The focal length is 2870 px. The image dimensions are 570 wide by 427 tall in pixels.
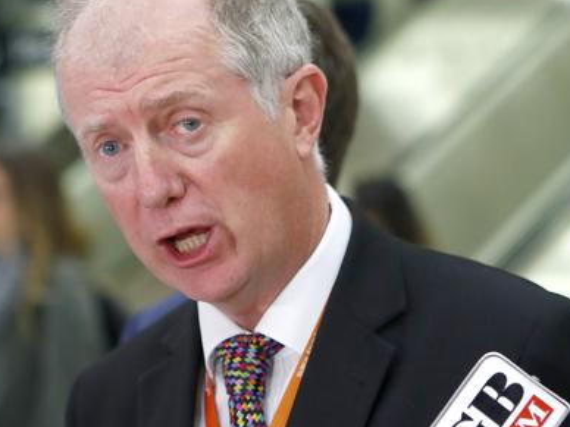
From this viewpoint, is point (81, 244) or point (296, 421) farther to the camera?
point (81, 244)

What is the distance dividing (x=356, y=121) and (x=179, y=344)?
979mm

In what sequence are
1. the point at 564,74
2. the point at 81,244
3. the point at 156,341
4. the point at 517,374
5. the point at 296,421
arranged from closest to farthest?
the point at 517,374 < the point at 296,421 < the point at 156,341 < the point at 81,244 < the point at 564,74

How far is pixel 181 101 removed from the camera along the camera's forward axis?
10.5 ft

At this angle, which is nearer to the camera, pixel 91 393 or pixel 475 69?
pixel 91 393

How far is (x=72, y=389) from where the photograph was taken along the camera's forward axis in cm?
394

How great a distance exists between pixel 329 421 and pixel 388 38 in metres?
19.8

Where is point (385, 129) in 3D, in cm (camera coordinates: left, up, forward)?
(-73, 61, 2087)

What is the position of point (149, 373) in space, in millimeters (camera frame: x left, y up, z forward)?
(179, -210, 3769)

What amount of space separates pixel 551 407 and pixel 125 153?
0.80m

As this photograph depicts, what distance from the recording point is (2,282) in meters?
9.25

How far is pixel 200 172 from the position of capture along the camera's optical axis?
10.6 ft

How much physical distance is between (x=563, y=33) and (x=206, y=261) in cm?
1699

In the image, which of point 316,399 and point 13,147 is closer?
point 316,399

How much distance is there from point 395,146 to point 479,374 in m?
17.9

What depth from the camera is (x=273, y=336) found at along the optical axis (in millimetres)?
3443

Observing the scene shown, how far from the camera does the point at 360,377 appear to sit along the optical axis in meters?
3.32

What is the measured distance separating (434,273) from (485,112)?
16181 mm

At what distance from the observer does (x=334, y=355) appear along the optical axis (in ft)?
11.0

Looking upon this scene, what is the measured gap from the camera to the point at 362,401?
3.30 meters

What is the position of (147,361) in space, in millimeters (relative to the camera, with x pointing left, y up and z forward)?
(183, -198, 3831)

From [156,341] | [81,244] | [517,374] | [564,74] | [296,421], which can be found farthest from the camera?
[564,74]

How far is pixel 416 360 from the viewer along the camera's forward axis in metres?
3.31
